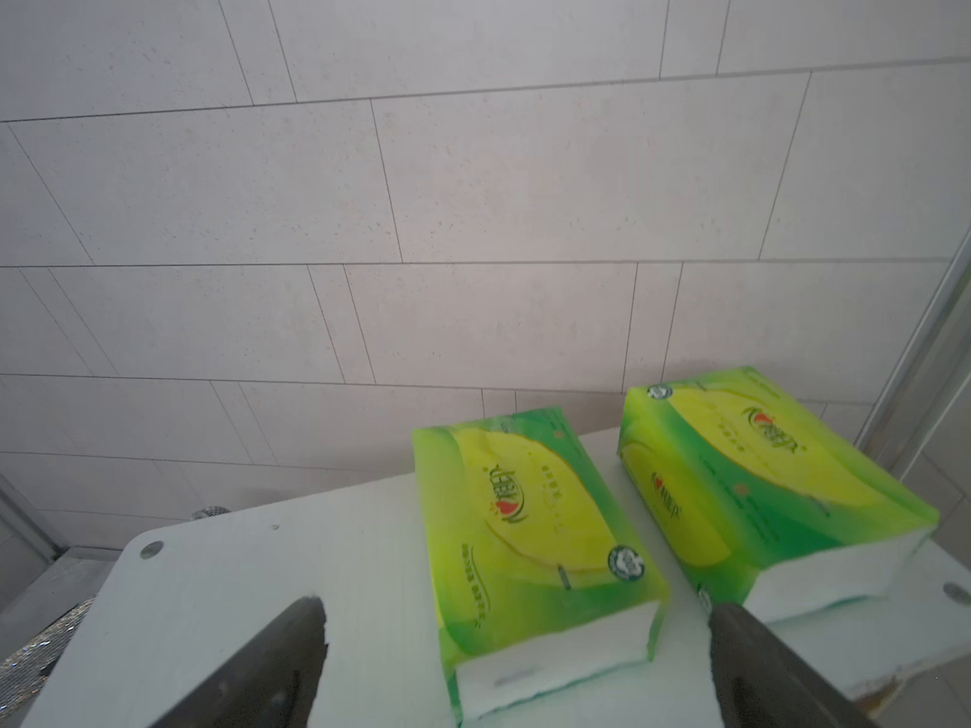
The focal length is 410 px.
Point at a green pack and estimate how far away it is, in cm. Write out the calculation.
Pixel: (537, 548)
Endpoints: (432, 578), (640, 543)
Size in pixels = sqrt((640 - 432)^2 + (578 - 543)^2) = 211 px
Real size ≈ 9.6 cm
Distance from the camera = focal length * real size / size in pixels = 410 * 9.6 / 211 = 18.7 cm
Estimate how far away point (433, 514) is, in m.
0.206
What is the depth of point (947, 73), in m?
0.265
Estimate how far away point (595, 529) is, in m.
0.194
